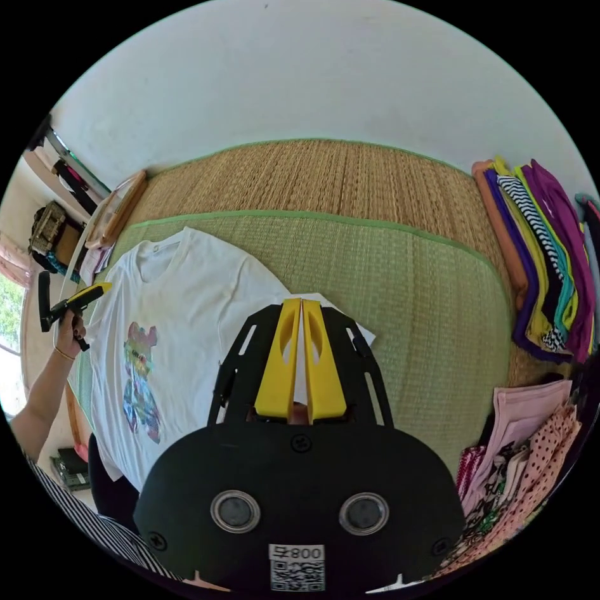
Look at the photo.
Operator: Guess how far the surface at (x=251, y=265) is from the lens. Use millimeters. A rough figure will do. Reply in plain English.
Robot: It's 268 mm away.
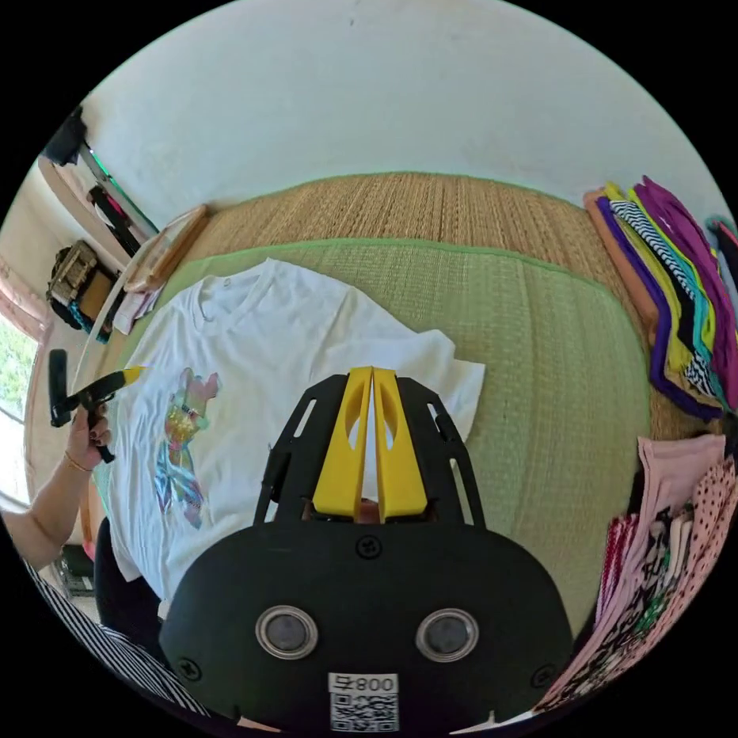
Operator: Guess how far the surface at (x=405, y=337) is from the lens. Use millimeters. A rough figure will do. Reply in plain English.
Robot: It's 246 mm away.
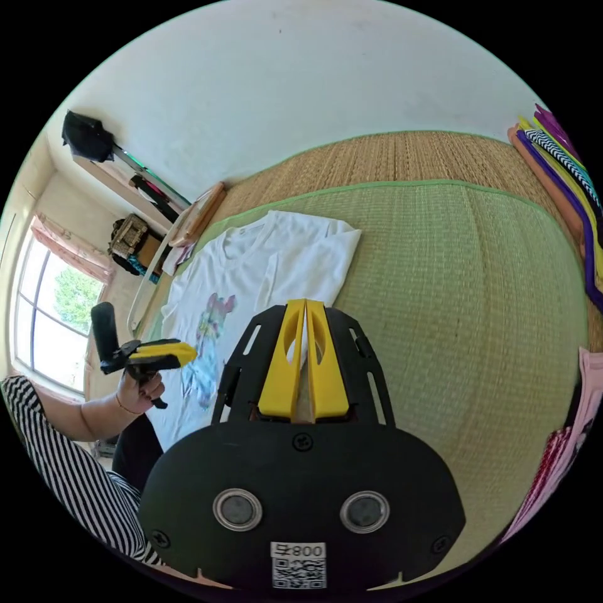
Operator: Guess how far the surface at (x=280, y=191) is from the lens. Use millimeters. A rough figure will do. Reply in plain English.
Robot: It's 424 mm away.
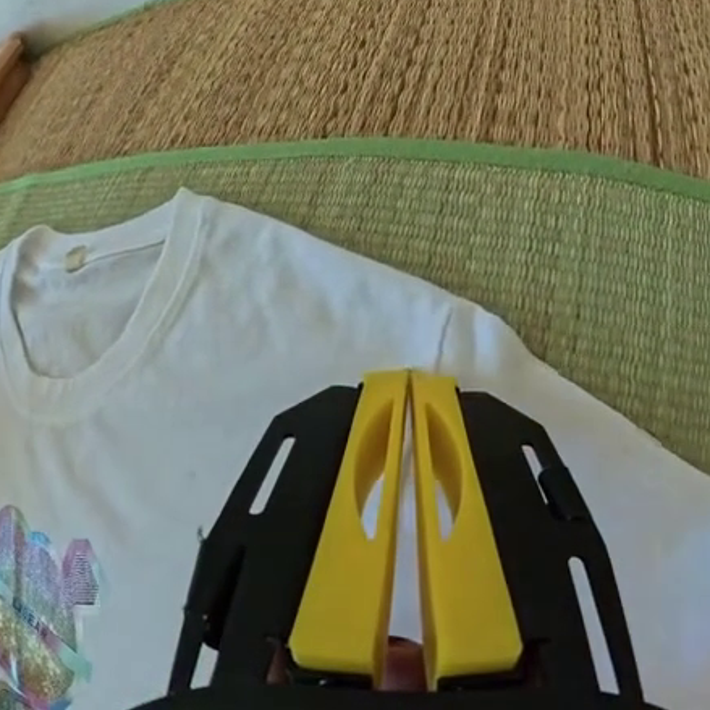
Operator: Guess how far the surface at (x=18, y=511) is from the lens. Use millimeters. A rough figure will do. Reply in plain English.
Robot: It's 250 mm away.
